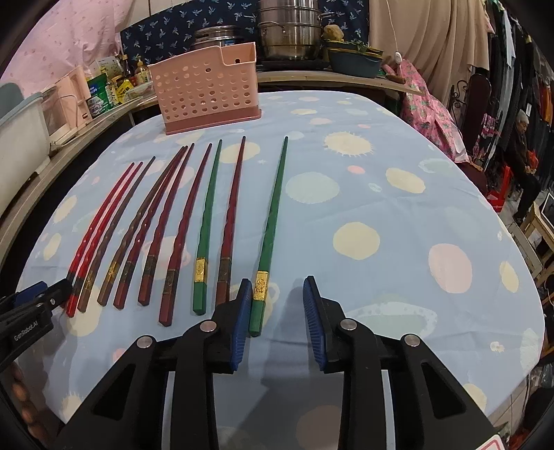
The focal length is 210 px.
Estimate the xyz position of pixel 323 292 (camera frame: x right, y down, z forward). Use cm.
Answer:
(2.7, 3.6, 12.6)

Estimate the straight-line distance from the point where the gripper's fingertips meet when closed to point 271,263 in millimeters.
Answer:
22

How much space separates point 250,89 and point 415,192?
0.295 metres

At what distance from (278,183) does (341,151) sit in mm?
99

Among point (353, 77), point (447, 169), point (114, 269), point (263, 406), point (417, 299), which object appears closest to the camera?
point (263, 406)

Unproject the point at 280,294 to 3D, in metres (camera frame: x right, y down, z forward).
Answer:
(0.001, 0.038, 0.127)

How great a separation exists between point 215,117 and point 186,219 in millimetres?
244

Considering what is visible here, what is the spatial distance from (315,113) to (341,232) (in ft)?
0.928

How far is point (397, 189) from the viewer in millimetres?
186

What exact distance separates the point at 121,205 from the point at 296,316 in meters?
0.228

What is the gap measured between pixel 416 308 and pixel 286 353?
86 millimetres

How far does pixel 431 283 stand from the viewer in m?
0.119

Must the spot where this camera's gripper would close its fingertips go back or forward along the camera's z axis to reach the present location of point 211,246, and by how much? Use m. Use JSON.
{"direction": "forward", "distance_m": 0.026}

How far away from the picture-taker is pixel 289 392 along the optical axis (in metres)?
0.088

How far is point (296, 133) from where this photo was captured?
277 mm

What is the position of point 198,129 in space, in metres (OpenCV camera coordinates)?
(-0.140, -0.180, 0.326)

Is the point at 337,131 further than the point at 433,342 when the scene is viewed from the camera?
Yes

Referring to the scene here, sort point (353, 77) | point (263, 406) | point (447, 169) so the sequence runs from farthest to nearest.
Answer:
point (353, 77)
point (447, 169)
point (263, 406)

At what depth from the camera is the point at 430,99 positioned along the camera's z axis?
25.71 inches

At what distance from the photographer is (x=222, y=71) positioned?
26.4 centimetres

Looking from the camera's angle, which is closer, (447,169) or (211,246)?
(211,246)

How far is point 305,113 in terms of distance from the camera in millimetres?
340

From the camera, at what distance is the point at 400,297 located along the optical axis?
11.7 centimetres

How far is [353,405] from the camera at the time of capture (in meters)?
0.041

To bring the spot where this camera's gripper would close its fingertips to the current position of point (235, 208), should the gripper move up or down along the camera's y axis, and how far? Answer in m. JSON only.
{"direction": "up", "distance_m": 0.057}

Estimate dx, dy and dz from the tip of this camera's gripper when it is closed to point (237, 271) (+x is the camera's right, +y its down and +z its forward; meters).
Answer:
(-0.029, -0.010, 0.011)

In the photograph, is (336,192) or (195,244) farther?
(336,192)
